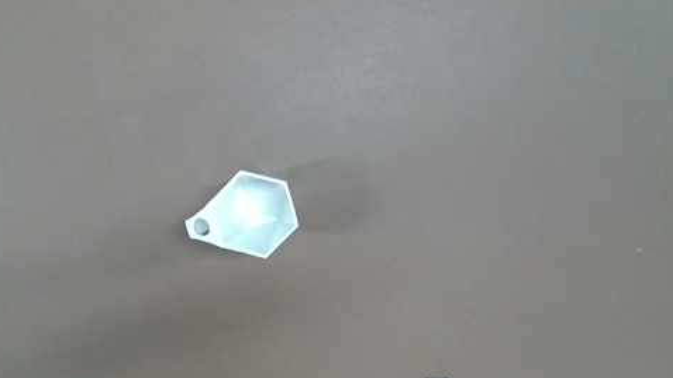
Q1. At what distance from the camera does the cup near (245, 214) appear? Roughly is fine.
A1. Roughly 59 centimeters.

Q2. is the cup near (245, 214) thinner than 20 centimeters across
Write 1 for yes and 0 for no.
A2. 1

